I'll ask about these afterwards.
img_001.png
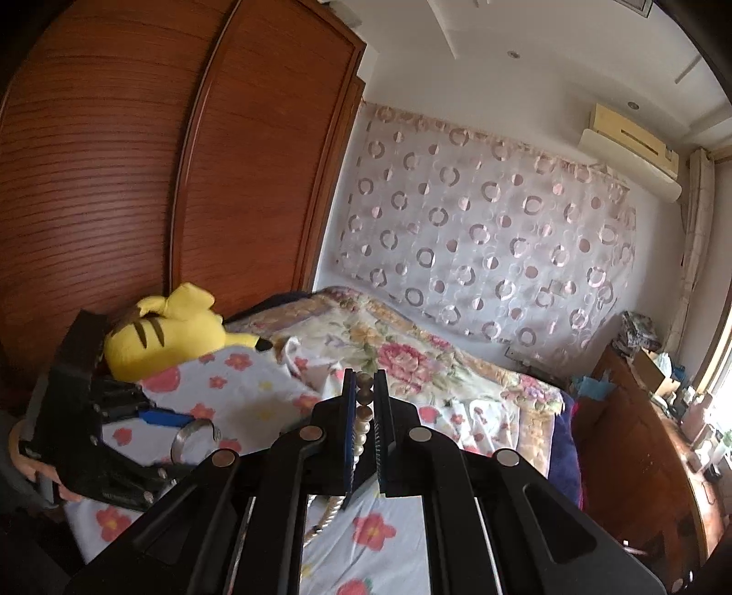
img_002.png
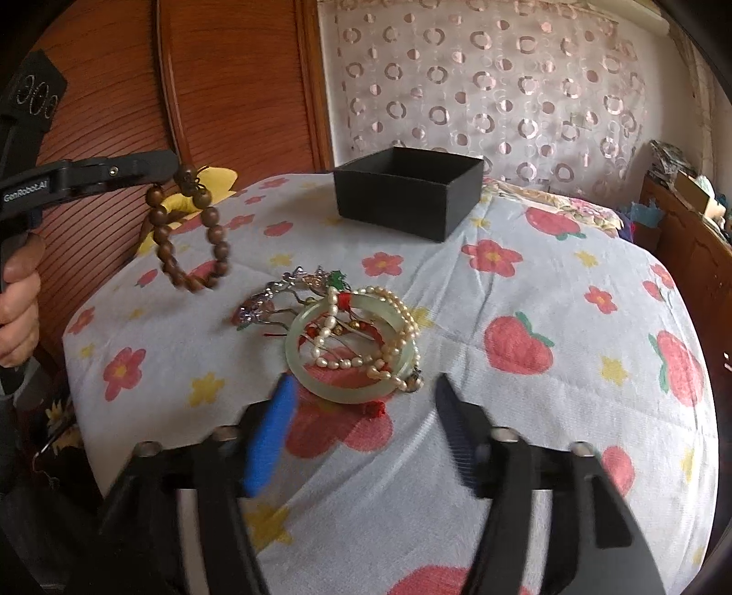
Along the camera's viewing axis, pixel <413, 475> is 109 millimetres out.
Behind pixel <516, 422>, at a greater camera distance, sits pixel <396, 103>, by 1536 millimetres.
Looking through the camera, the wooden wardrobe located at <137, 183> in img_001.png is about 561 millimetres away.
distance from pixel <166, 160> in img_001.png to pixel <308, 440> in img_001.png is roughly 933 millimetres
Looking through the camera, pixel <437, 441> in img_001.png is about 73 millimetres away.
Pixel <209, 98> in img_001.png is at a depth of 586 millimetres.
